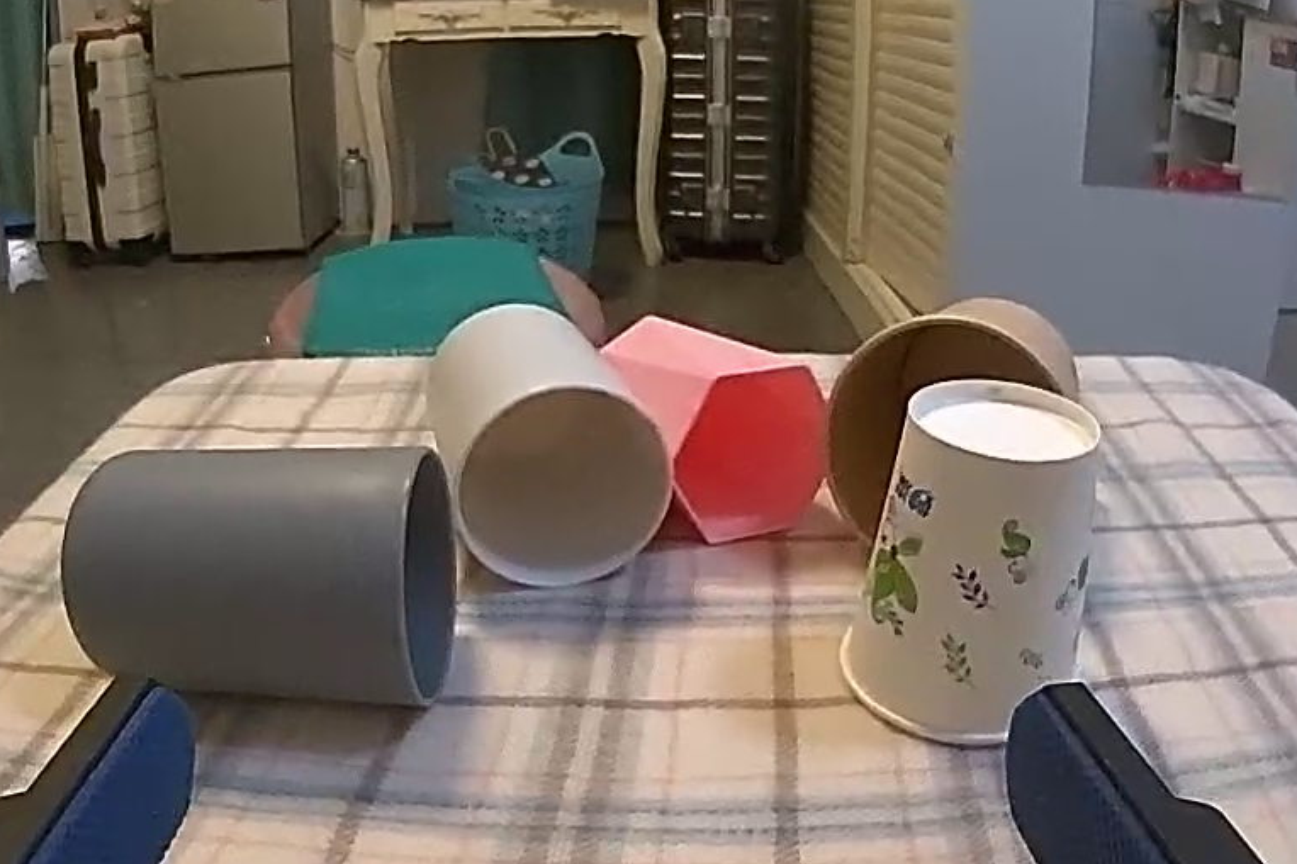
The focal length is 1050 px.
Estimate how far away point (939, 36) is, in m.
1.454
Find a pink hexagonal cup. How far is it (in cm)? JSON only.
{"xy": [734, 411], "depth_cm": 34.4}
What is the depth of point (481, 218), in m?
2.127
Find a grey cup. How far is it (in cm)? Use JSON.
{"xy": [291, 572], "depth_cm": 24.8}
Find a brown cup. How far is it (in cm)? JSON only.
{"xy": [1017, 343], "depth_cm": 30.4}
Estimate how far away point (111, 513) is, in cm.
25.7
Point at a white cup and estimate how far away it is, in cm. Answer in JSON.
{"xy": [988, 527], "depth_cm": 24.1}
